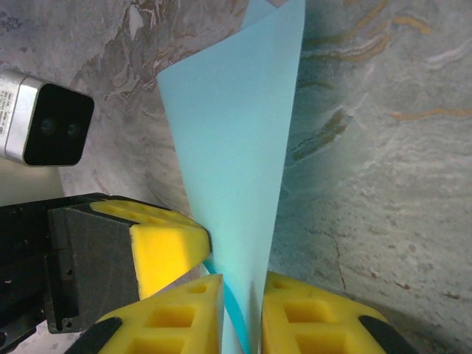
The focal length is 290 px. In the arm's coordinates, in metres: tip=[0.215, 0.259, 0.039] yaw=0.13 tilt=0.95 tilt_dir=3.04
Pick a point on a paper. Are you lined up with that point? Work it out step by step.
Paper: at (228, 94)
Where the gripper would land if lowered straight down: (291, 262)
Gap right in the image ≈ -0.034 m
Gap up in the image ≈ 0.062 m
Image right, in the arm's axes = (cos(yaw), sin(yaw)) = (cos(0.13), sin(0.13)) = (0.992, 0.130)
Image up, in the arm's axes = (-sin(yaw), cos(yaw)) = (-0.130, 0.992)
Move = gap right * image right + gap up * image up = -0.034 * (0.992, 0.130) + 0.062 * (-0.130, 0.992) = (-0.042, 0.057) m
Goal = tip + move = (0.215, 0.259) + (-0.042, 0.057) = (0.173, 0.316) m
Distance to move = sqrt((-0.042)^2 + 0.057^2) = 0.071 m
Lined up (within 0.02 m)? 0.071 >= 0.02, so no
